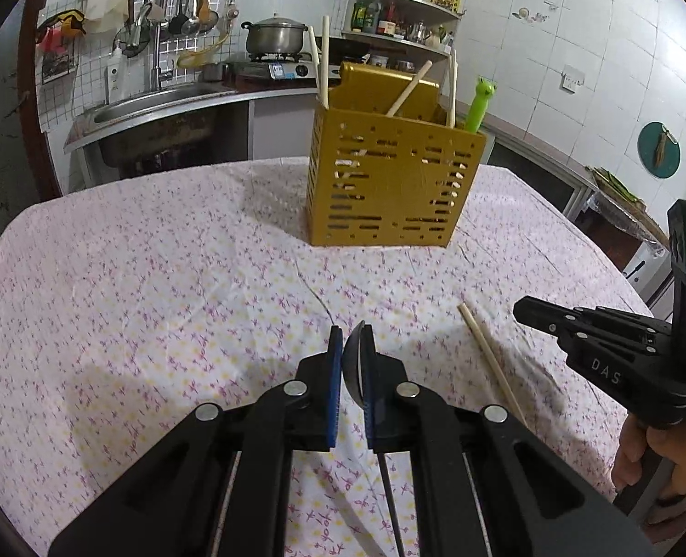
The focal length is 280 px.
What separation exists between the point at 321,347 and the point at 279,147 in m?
1.043

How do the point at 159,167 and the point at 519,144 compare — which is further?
the point at 519,144

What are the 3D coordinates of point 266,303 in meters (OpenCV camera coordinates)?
(-0.058, 0.019, 0.211)

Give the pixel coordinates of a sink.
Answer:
[135,110]

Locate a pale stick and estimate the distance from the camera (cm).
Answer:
[492, 358], 20.0 cm

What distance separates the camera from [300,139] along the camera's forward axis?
1094 mm

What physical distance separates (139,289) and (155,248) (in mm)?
52

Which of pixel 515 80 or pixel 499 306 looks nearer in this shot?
pixel 499 306

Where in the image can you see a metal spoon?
(356, 363)

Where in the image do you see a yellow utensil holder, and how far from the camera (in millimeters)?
(388,184), 234 millimeters

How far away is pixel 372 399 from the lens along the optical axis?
0.079 m

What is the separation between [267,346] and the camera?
0.186 m

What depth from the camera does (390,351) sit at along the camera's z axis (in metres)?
0.199

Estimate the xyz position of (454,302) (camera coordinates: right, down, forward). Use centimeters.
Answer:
(10.0, 2.2, 24.1)

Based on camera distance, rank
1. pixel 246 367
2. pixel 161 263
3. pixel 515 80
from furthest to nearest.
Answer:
pixel 515 80 > pixel 161 263 > pixel 246 367

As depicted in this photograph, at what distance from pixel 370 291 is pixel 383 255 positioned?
50mm

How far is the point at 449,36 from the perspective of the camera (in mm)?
1263

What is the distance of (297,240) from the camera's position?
0.883 feet

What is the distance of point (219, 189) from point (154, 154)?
0.664m

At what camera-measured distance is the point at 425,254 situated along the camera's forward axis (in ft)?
0.928

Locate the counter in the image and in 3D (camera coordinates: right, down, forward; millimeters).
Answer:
(167,294), at (-142, 15, 199)

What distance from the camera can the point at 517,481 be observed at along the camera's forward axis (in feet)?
0.134

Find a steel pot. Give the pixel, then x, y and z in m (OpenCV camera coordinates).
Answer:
(275, 35), at (-0.276, -0.949, 0.785)
